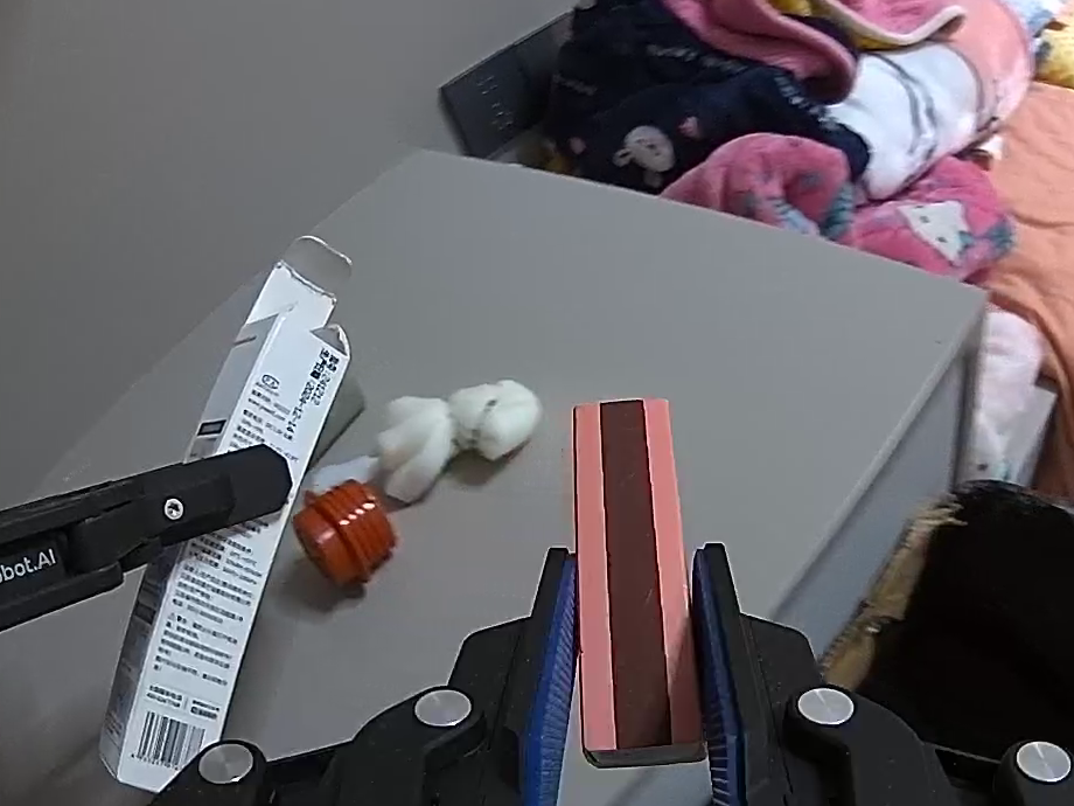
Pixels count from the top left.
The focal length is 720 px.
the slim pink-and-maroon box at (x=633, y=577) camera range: 0.11 meters
